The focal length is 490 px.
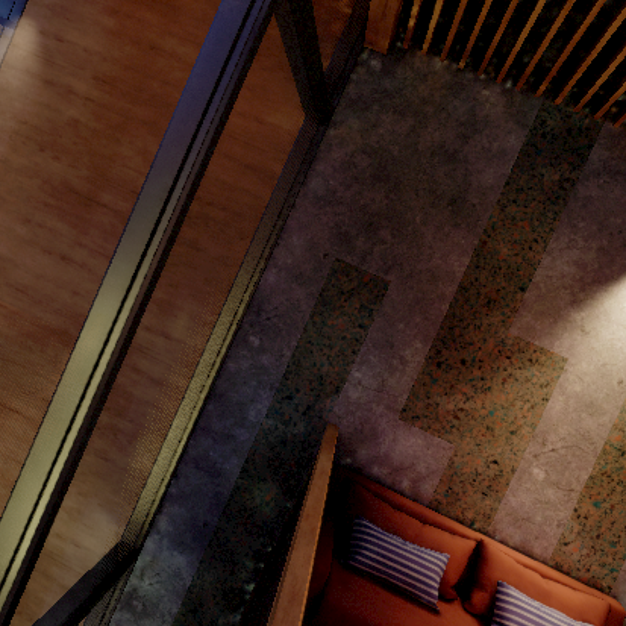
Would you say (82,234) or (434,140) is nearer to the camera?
(434,140)

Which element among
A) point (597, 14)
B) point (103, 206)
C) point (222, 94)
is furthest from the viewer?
point (103, 206)

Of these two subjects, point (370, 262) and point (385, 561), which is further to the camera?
point (370, 262)

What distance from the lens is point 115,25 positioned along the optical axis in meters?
4.17

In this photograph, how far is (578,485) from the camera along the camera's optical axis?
3857 mm

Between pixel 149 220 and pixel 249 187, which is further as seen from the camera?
pixel 249 187

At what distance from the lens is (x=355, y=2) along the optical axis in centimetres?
391

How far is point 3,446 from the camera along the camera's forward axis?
4.34 metres

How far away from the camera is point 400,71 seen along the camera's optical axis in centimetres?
394

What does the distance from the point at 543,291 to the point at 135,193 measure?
350cm

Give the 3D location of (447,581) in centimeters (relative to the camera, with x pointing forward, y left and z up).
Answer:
(347, -94, -187)

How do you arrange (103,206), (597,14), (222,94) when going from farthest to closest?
(103,206) > (597,14) > (222,94)

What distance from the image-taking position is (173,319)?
4166mm

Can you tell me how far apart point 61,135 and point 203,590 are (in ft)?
13.6

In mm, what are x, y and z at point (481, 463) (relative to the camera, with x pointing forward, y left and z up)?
(3928, -1340, -1191)

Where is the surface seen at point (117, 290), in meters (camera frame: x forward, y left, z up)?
(2.05, 0.83, 0.10)

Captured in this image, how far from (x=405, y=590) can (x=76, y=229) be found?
3860 mm

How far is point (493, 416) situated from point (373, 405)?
3.11ft

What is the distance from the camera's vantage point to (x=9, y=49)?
4275 mm

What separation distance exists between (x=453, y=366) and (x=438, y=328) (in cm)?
33

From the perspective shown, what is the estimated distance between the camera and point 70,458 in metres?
2.10

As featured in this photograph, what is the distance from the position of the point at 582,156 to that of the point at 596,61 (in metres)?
0.68

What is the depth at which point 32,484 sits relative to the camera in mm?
2108
